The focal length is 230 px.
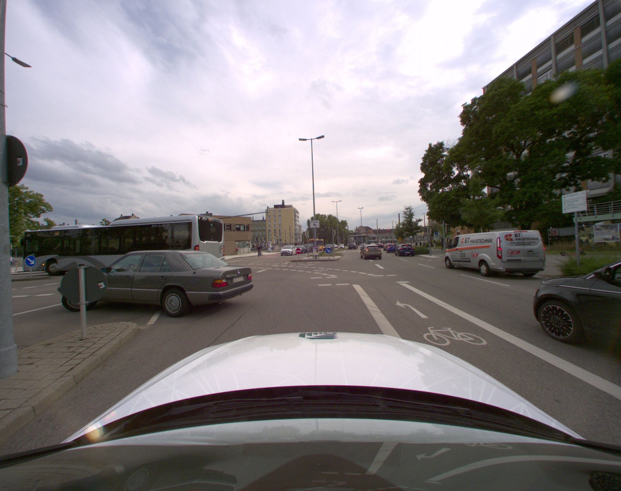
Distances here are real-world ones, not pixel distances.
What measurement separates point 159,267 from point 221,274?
6.56 ft

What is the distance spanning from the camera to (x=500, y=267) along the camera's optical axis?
932 cm

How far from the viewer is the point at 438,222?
37.0 metres

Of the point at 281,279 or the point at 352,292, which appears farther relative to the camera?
the point at 281,279

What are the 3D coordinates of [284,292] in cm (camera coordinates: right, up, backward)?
(-97, -154, -755)

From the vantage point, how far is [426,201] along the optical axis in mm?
34875

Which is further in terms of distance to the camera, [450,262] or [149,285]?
[450,262]

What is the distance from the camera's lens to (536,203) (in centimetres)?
2490

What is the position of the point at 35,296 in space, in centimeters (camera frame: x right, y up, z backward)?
(-903, -167, -751)

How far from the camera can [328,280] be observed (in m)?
9.80

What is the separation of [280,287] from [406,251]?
70.4ft

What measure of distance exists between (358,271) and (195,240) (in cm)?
874

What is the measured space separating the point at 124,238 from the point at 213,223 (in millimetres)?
7365

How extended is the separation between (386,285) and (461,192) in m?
26.3

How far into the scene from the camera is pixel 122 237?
15.6 meters

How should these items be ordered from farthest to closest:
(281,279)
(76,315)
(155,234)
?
(155,234) → (281,279) → (76,315)

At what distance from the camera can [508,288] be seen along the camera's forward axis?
24.4 ft

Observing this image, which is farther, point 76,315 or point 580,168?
point 580,168

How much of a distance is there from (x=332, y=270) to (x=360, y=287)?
18.0 feet

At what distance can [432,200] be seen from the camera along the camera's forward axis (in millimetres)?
31742

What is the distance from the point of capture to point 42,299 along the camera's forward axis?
23.2ft

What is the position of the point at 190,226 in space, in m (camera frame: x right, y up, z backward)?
(-7.79, 1.11, -14.54)

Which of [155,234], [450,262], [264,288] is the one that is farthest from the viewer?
[155,234]
